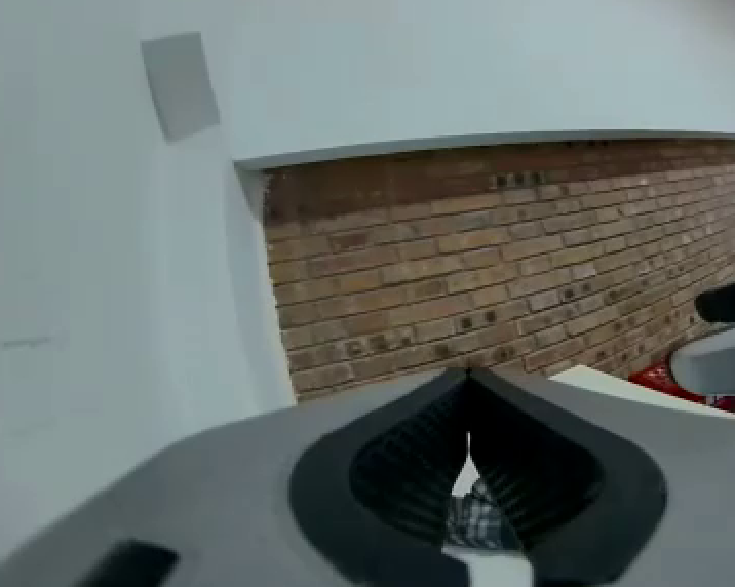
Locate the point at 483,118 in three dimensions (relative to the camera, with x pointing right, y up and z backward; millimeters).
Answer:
(297, 474, -704)

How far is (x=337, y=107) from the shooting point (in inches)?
27.65

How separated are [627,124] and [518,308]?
2.538ft

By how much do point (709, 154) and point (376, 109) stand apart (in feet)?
5.622

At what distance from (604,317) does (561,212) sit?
399 mm

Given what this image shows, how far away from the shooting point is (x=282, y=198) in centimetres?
86.6

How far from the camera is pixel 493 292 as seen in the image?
2.833 ft

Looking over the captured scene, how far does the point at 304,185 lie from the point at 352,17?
0.515 metres

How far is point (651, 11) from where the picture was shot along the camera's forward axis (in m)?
0.681

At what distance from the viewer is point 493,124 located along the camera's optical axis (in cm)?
70.5

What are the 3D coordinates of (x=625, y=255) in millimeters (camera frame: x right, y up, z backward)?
(907, 96, -854)

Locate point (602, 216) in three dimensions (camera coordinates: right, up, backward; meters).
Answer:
(0.815, 0.243, -0.853)

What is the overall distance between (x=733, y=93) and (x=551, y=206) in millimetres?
1611

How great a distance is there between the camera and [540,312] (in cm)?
86.3

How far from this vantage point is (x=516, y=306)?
2.832 feet

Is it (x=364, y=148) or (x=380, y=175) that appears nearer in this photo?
(x=364, y=148)

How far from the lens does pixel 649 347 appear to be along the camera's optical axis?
2.815 feet

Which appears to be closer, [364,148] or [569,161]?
[364,148]

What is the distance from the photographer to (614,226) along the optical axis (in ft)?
2.800

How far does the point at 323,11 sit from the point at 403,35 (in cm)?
25.3

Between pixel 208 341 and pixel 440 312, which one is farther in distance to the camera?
pixel 440 312
